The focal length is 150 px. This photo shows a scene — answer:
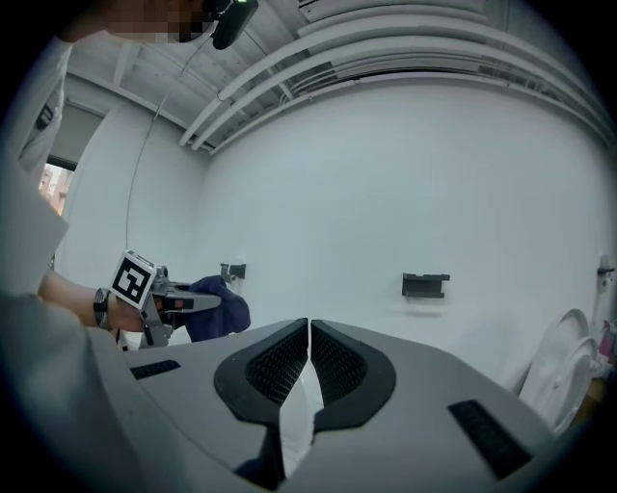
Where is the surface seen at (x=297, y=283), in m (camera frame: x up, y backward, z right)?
(-0.189, -0.773, -0.071)

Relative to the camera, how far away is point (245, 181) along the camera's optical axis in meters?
1.139

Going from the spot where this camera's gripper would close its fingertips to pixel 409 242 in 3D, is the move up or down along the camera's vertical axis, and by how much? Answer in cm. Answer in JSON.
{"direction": "up", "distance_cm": 8.1}

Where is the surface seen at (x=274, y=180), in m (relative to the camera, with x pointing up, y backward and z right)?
(0.490, -0.978, -0.260)

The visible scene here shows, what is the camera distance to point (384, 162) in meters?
0.660

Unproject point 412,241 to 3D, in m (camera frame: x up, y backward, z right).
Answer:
(0.032, -0.562, 0.442)

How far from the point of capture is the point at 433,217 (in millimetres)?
530

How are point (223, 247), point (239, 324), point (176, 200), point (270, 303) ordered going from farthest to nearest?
point (176, 200)
point (223, 247)
point (270, 303)
point (239, 324)

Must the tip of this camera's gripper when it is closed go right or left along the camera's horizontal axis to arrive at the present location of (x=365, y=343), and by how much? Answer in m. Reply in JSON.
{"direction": "right", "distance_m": 0.038}

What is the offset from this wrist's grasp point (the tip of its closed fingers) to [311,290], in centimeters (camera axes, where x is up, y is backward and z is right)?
(-16.1, -62.4, 1.4)

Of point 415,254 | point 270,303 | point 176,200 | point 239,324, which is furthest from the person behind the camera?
point 176,200

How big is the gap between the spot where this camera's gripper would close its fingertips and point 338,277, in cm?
59.8

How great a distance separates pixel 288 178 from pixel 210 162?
161.1 centimetres

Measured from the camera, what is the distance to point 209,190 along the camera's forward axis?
1.444m

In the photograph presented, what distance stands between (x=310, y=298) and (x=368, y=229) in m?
0.446

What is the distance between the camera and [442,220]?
0.509m

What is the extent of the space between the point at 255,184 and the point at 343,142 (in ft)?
2.340

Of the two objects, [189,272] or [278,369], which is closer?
[278,369]

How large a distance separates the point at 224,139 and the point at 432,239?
258.7cm

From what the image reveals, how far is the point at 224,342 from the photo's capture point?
6.9 cm

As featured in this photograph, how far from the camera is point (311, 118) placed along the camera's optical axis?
0.938 metres

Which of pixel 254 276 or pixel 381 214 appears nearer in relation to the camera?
pixel 381 214

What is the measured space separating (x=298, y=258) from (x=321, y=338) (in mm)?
706

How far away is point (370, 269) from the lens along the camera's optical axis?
624 millimetres

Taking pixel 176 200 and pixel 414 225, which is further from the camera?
pixel 176 200

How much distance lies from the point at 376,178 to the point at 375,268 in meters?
0.451

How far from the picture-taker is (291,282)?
789mm
